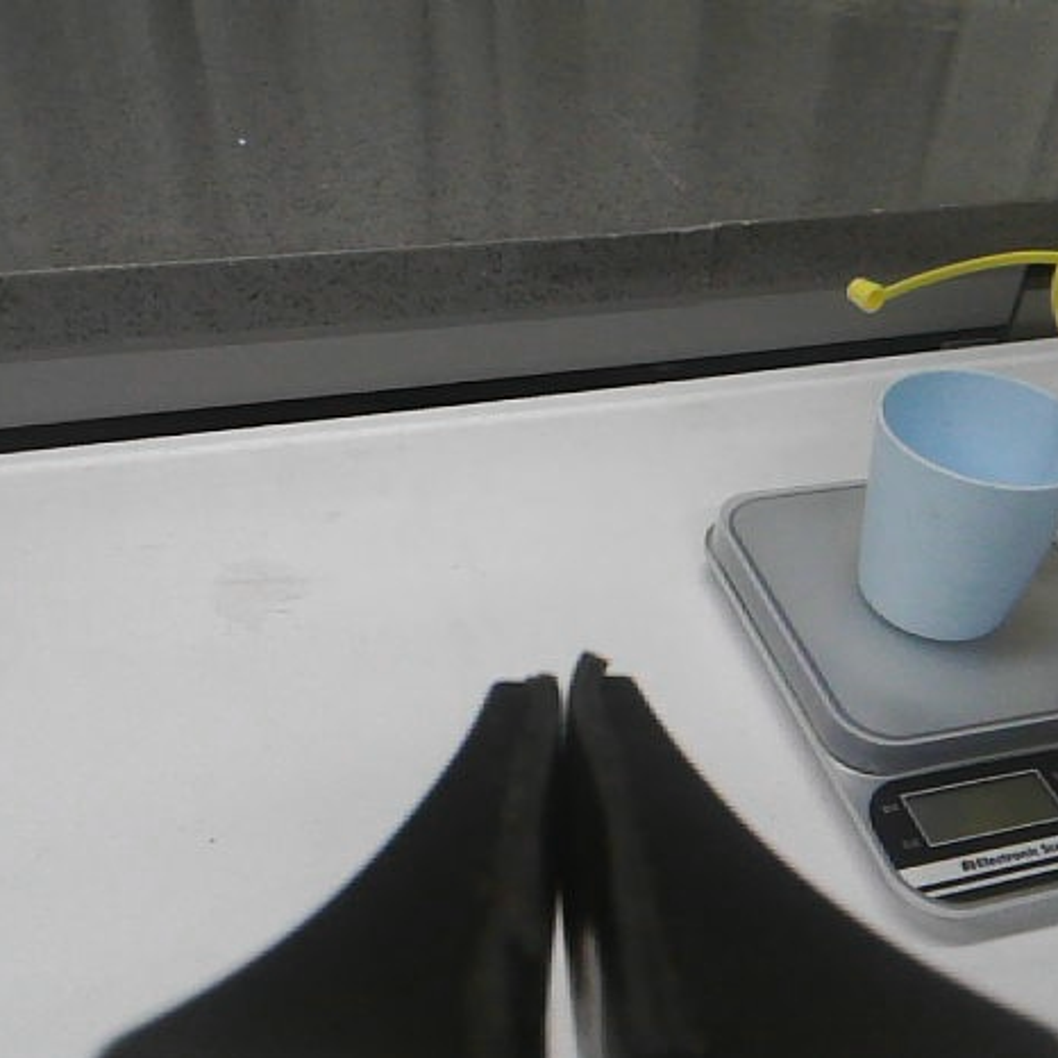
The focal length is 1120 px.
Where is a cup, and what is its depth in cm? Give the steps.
Position in the image: (984, 459)
Edges: (946, 639), (999, 374)
Size in the image = sqrt((999 - 946)^2 + (639 - 374)^2) = 270 px
Physical size ≈ 10.0 cm
Distance from the camera = focal length * physical size / size in the image = 1120 * 10.0 / 270 = 41.5 cm
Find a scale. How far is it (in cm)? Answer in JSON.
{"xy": [1020, 766], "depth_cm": 39.9}
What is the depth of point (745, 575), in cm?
45.6
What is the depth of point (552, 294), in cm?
56.5
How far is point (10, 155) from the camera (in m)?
0.591
